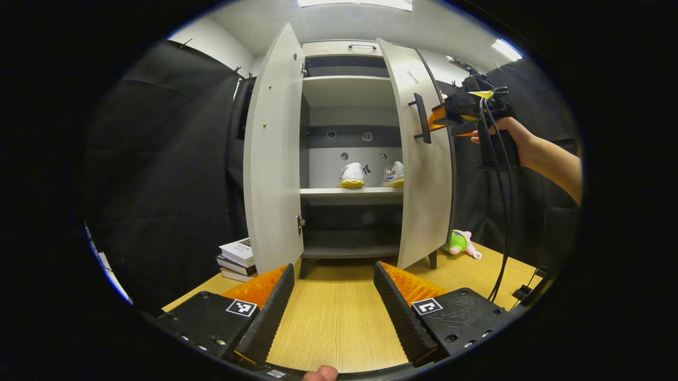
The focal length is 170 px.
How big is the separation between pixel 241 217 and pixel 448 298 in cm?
104.4

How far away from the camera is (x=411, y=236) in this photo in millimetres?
345

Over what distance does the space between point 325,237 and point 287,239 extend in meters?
0.260

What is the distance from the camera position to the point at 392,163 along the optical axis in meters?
0.726

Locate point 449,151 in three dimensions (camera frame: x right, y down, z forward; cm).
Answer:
(34.4, -14.7, 42.4)

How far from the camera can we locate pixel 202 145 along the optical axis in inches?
25.57

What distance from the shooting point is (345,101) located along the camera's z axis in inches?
24.91

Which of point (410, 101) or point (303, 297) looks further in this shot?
point (303, 297)

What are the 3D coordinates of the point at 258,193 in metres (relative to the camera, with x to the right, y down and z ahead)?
(-0.117, 0.001, 0.230)

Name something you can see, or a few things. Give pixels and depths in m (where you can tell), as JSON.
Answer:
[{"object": "black handle", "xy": [422, 117], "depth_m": 0.319}, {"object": "grey shoe cabinet", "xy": [349, 90], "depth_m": 0.532}, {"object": "wooden table", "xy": [334, 323]}, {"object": "black cable", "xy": [506, 240]}]

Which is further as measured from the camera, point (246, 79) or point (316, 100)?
point (246, 79)

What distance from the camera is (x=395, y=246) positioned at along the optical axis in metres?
0.473

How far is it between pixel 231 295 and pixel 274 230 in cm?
21.3

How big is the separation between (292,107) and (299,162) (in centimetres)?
17.8

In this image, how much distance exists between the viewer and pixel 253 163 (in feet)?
0.703

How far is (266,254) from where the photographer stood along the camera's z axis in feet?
0.794

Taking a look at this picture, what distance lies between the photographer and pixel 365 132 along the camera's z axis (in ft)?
2.325

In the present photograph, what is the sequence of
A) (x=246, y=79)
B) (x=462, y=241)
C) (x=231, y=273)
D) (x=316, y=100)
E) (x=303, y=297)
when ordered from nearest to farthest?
(x=303, y=297), (x=231, y=273), (x=462, y=241), (x=316, y=100), (x=246, y=79)
